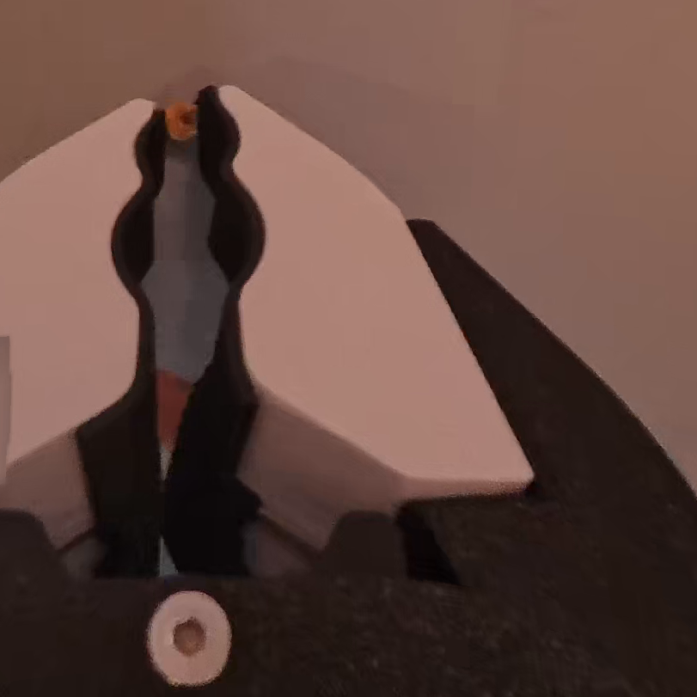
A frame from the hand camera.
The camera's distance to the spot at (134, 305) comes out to 7.9 centimetres.
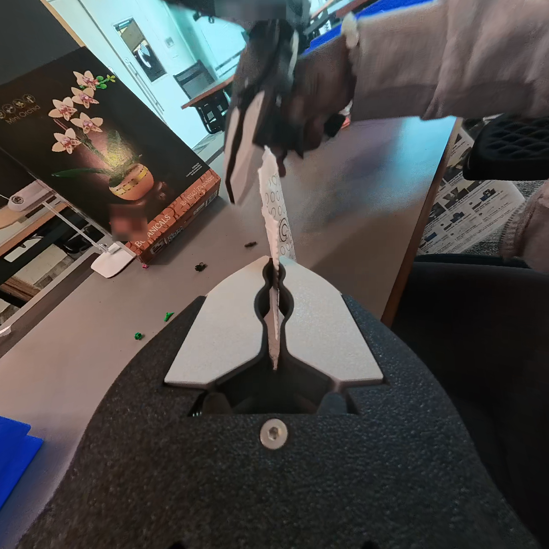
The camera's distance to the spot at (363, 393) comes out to 6.1 centimetres.
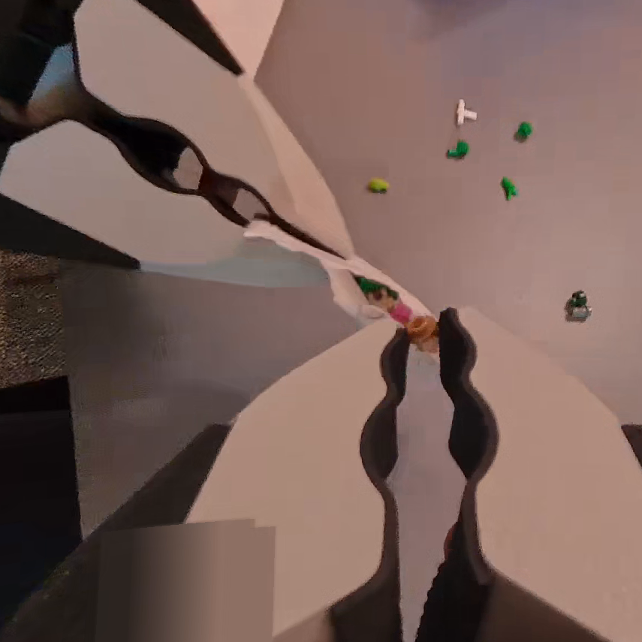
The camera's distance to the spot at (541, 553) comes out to 6.8 centimetres.
